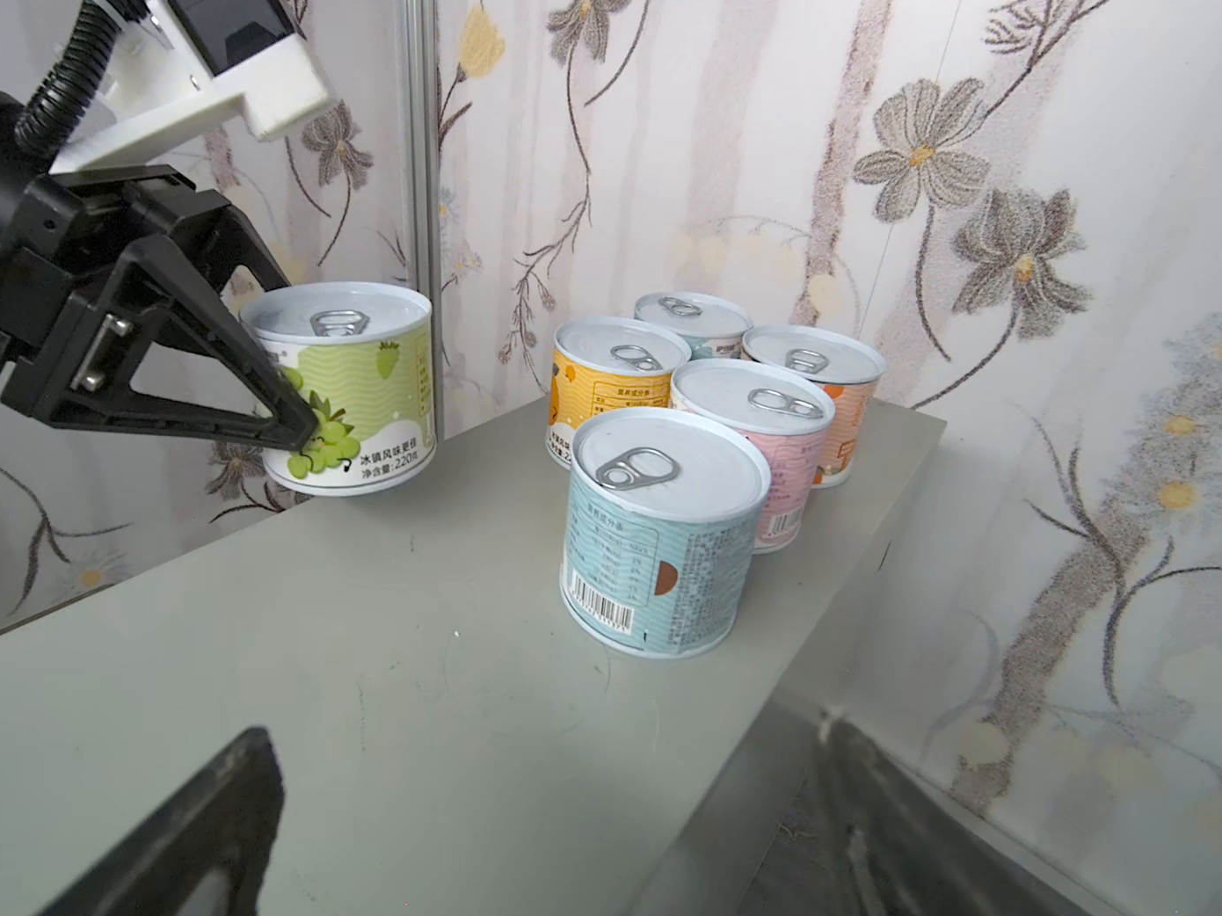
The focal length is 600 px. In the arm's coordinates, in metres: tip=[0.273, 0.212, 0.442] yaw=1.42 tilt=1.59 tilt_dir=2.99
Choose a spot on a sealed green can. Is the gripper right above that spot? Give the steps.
Sealed green can: pixel (374, 374)
Going straight down, the gripper lands: below the picture
Offset right in the picture ≈ -0.062 m
Offset up in the picture ≈ 0.150 m
Picture right, in the arm's axes = (cos(yaw), sin(yaw)) = (cos(1.42), sin(1.42)) = (0.150, 0.989)
Picture up, in the arm's axes = (-sin(yaw), cos(yaw)) = (-0.989, 0.150)
Move = offset right * picture right + offset up * picture up = -0.062 * (0.150, 0.989) + 0.150 * (-0.989, 0.150) = (-0.158, -0.039) m
Goal = tip + move = (0.273, 0.212) + (-0.158, -0.039) = (0.115, 0.173) m
Length of the move = sqrt((-0.158)^2 + (-0.039)^2) = 0.163 m
Lined up (within 0.02 m)? 0.163 >= 0.02, so no
